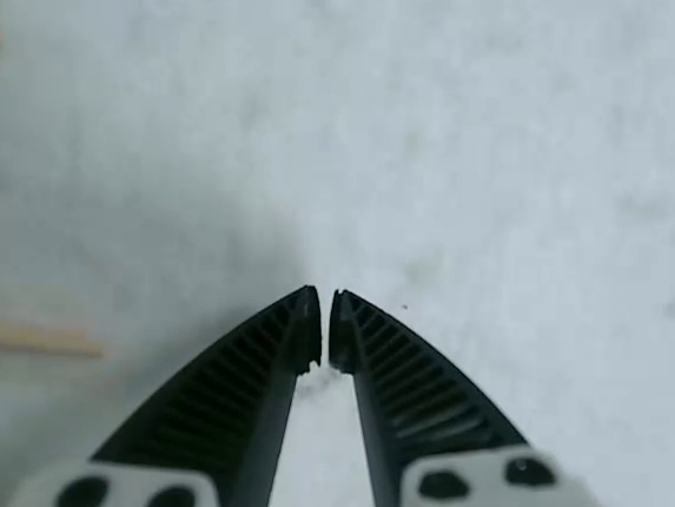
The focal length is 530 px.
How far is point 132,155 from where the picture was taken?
0.404 feet

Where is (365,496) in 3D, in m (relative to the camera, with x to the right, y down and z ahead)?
(0.008, 0.064, 0.142)

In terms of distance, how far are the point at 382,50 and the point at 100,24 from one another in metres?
0.067

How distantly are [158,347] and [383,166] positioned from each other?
7.1cm

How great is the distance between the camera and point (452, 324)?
148 millimetres

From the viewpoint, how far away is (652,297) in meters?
0.167

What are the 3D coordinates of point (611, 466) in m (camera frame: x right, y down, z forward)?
(0.086, 0.067, 0.165)

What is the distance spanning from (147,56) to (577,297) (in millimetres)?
135

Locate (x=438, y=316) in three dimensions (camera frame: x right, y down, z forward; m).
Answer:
(0.028, 0.017, 0.146)

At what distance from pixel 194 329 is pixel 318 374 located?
33 mm

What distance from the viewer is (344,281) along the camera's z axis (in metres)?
0.138

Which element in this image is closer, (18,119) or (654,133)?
(18,119)

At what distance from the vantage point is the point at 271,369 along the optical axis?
0.102 meters

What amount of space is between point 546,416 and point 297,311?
0.089 m

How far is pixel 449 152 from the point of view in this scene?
0.477 ft

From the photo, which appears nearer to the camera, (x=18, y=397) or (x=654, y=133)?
(x=18, y=397)

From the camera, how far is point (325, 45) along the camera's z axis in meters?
0.135

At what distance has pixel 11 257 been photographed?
11.7 centimetres

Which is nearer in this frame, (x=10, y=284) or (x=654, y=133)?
(x=10, y=284)

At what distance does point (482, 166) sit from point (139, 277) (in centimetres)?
9.5

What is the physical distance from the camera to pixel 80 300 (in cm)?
12.1
